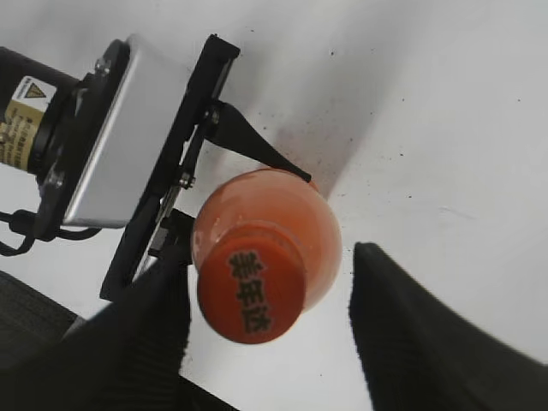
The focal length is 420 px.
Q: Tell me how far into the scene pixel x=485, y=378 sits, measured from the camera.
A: 0.062 m or so.
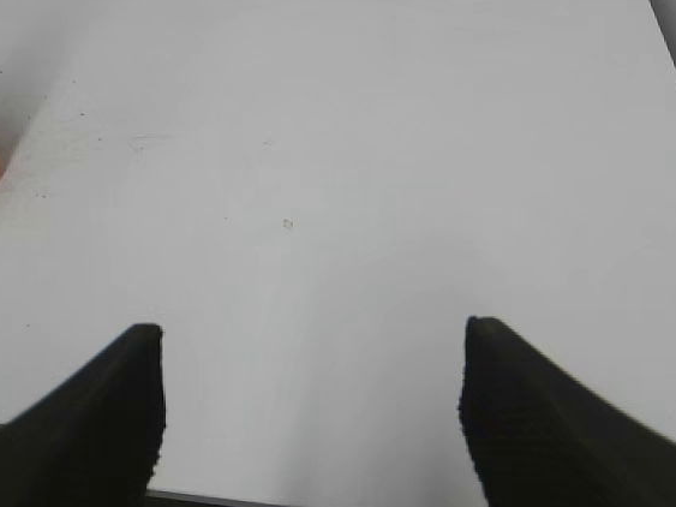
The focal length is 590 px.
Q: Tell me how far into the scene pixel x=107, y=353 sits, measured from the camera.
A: 0.102 m or so.
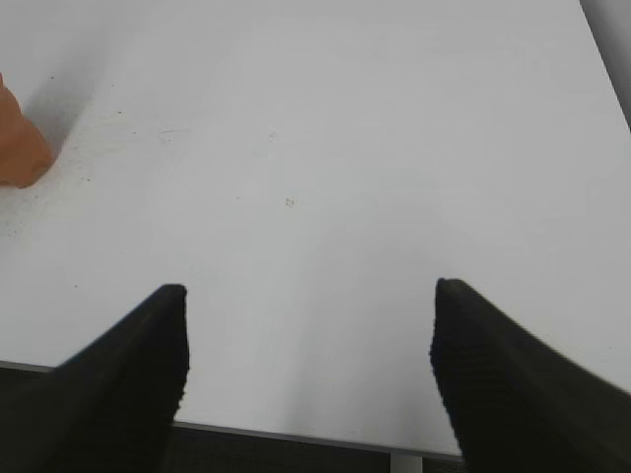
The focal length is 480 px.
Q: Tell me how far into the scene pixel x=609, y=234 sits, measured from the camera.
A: 0.390 m or so.
